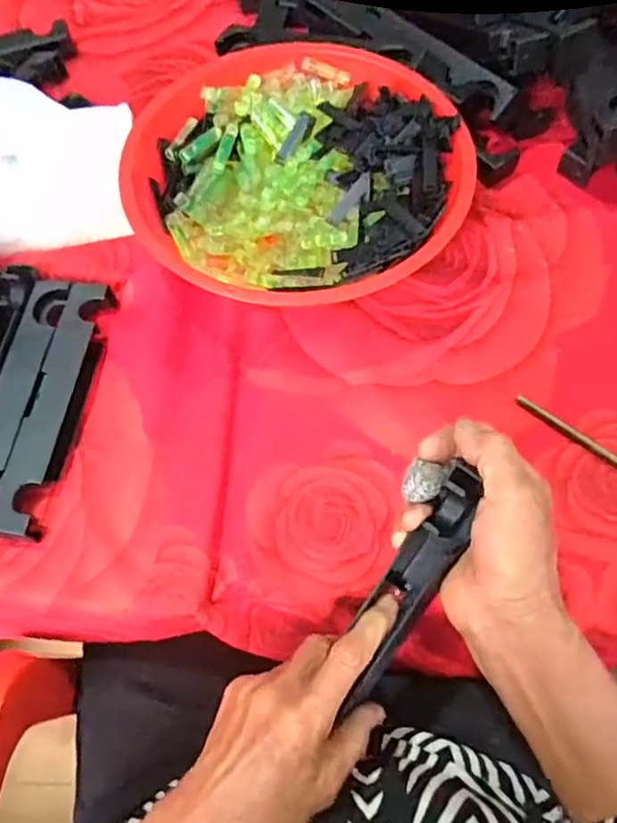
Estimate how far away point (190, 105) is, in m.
0.440
